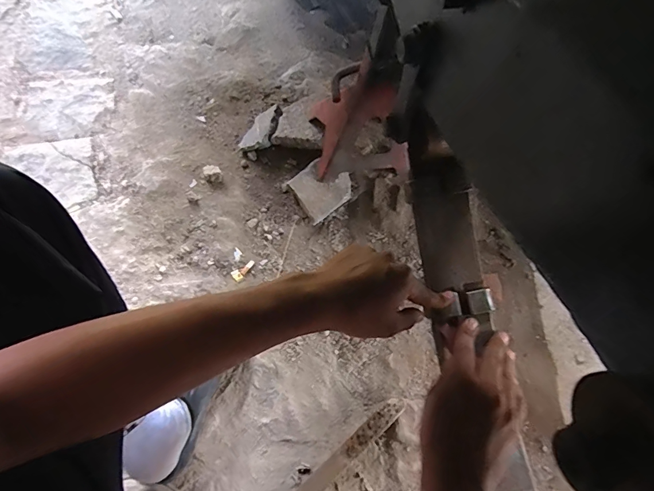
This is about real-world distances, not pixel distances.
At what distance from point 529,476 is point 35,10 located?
1.24m

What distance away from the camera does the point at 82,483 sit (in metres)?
0.41

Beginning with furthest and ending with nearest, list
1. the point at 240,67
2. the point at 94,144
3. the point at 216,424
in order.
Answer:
the point at 240,67, the point at 94,144, the point at 216,424

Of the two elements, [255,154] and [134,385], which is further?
[255,154]

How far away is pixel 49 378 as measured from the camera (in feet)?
0.86

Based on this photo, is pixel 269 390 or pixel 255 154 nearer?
pixel 269 390

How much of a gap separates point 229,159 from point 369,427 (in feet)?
1.85

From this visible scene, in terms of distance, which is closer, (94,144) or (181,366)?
(181,366)

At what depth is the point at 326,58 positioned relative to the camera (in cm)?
88.4

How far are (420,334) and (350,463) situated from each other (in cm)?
23.5

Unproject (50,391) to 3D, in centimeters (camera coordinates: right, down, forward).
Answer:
(-18.3, 9.7, 26.4)

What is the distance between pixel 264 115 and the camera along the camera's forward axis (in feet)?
2.69

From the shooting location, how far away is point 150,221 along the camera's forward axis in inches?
29.67

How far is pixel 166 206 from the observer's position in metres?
0.77

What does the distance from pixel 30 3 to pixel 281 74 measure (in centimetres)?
58.5

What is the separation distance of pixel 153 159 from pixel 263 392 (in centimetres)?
50.7

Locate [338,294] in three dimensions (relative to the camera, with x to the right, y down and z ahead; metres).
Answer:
(0.010, 0.043, 0.346)

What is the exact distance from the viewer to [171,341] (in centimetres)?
30.2

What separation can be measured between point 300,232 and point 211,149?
26.2cm

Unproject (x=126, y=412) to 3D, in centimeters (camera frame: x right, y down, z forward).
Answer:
(-15.1, 12.6, 30.1)

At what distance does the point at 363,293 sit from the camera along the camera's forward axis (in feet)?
1.16

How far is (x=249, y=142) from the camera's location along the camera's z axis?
0.80 m

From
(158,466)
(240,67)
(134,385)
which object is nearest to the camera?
(134,385)
